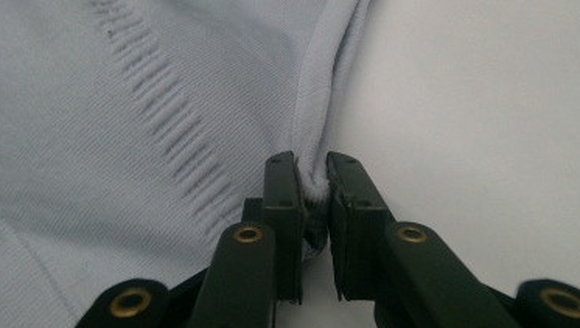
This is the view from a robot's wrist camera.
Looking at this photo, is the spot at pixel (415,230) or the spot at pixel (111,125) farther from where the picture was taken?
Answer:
The spot at pixel (111,125) is more distant.
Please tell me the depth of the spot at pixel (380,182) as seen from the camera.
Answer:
I'd say 129 mm.
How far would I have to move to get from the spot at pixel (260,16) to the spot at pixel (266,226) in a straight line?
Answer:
It's about 125 mm.
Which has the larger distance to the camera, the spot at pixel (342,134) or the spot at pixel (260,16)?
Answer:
It would be the spot at pixel (260,16).
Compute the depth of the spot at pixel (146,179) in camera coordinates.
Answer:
Roughly 105 mm.
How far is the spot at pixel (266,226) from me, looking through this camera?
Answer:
That's 72 mm.
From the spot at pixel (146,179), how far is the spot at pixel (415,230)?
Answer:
Somewhere around 79 mm.
